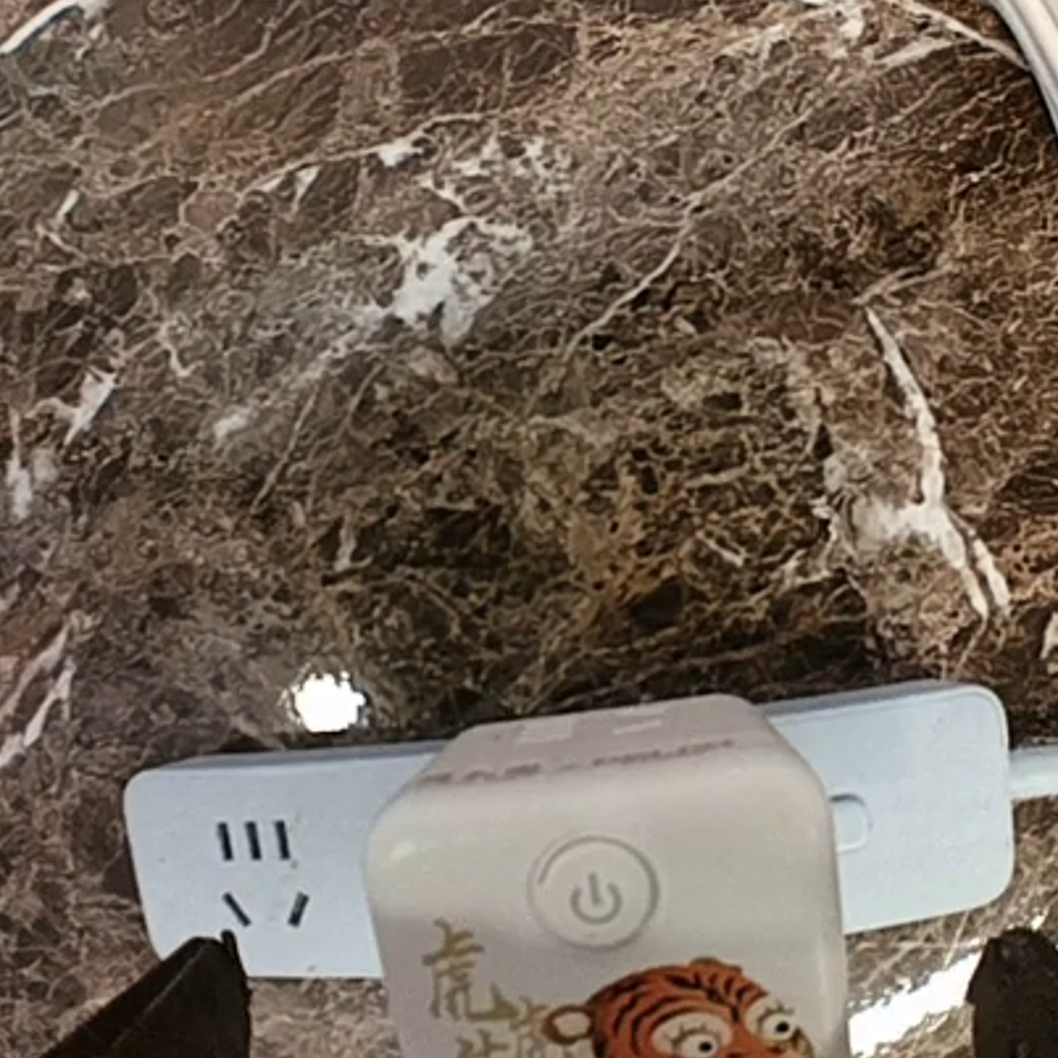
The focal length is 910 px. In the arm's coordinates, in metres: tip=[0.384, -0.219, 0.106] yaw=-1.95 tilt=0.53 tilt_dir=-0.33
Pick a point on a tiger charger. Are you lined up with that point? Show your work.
Tiger charger: at (601, 885)
Going straight down, the gripper lands at: (621, 988)
Offset right in the image ≈ -0.002 m
Offset up in the image ≈ 0.013 m
Image right, in the arm's axes = (cos(yaw), sin(yaw)) = (cos(-1.95), sin(-1.95)) = (-0.370, -0.929)
Image up, in the arm's axes = (-sin(yaw), cos(yaw)) = (0.929, -0.370)
Move = offset right · image right + offset up · image up = -0.002 · (-0.370, -0.929) + 0.013 · (0.929, -0.370) = (0.013, -0.003) m
Target = tip + move = (0.384, -0.219) + (0.013, -0.003) = (0.397, -0.222) m
Distance to move = √(0.013² + (-0.003)²) = 0.013 m
Lined up (within 0.02 m)? 0.013 < 0.02, so yes
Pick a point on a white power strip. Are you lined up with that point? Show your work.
White power strip: at (243, 843)
Going straight down, the gripper lands at: (621, 988)
Offset right in the image ≈ -0.074 m
Offset up in the image ≈ 0.000 m
Image right, in the arm's axes = (cos(yaw), sin(yaw)) = (cos(-1.95), sin(-1.95)) = (-0.370, -0.929)
Image up, in the arm's axes = (-sin(yaw), cos(yaw)) = (0.929, -0.370)
Move = offset right · image right + offset up · image up = -0.074 · (-0.370, -0.929) + 0.000 · (0.929, -0.370) = (0.027, 0.069) m
Target = tip + move = (0.384, -0.219) + (0.027, 0.069) = (0.411, -0.150) m
Distance to move = √(0.027² + 0.069²) = 0.074 m
Lined up (within 0.02 m)? 0.074 ≥ 0.02, so no
